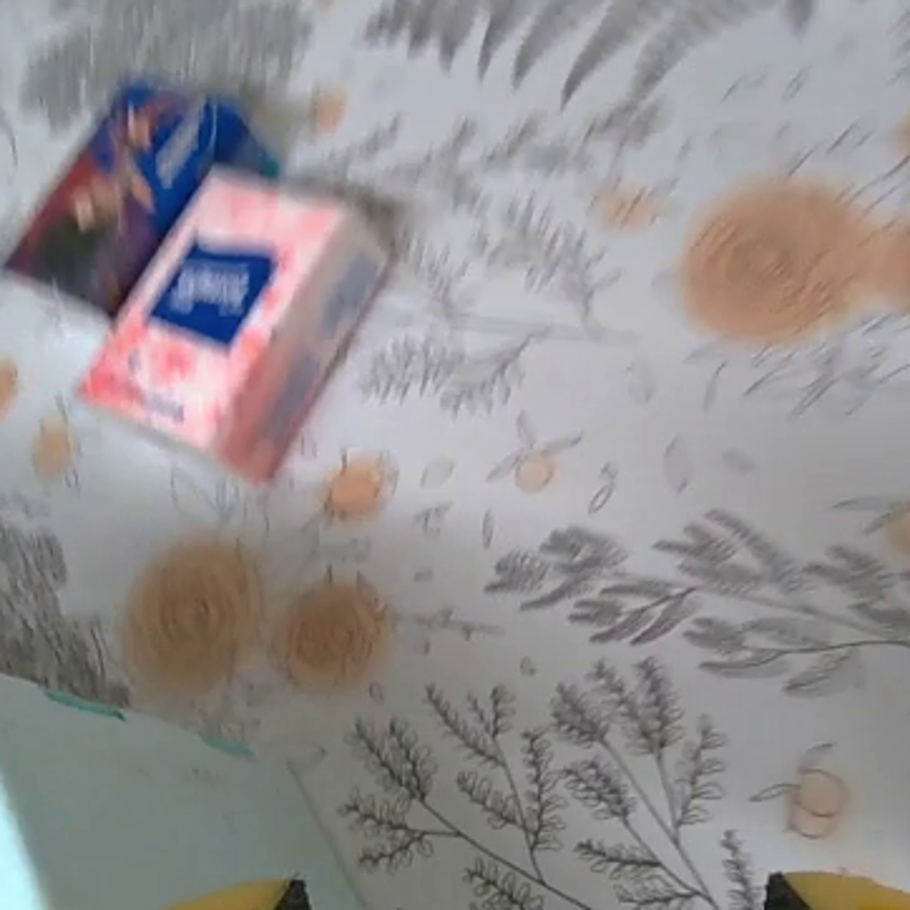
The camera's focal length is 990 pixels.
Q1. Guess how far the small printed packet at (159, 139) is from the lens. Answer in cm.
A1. 28.0 cm

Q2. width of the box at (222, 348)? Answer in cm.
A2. 5.6 cm

